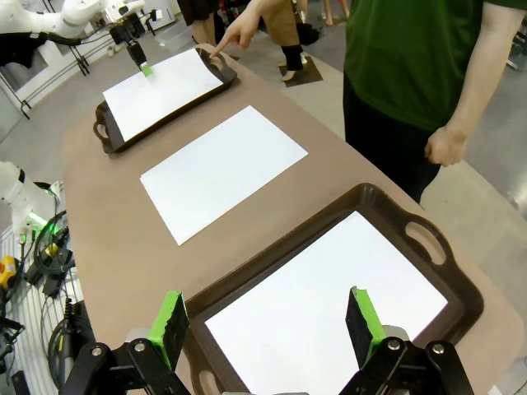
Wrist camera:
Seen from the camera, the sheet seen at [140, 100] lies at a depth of 78.0 cm.
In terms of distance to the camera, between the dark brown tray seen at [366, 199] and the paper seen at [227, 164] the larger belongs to the paper.
